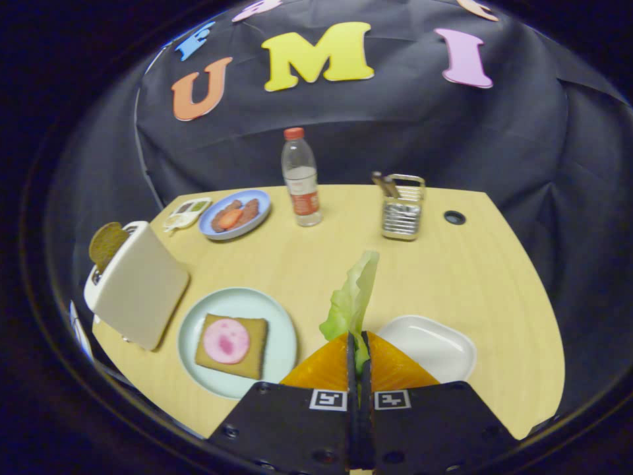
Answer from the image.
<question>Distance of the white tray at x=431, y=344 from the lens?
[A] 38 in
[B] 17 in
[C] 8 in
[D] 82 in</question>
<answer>C</answer>
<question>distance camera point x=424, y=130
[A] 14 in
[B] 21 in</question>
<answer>B</answer>
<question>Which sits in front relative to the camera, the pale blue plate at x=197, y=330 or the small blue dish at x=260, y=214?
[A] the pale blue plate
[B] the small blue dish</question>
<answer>A</answer>
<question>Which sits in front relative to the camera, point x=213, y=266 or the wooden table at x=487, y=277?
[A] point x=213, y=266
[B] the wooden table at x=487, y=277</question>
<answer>B</answer>
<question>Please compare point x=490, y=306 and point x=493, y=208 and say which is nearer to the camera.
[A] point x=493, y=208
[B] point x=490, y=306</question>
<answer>B</answer>
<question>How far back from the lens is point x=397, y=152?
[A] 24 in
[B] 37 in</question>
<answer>A</answer>
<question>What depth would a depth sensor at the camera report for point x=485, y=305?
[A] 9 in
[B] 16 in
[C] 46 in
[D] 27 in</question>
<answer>A</answer>
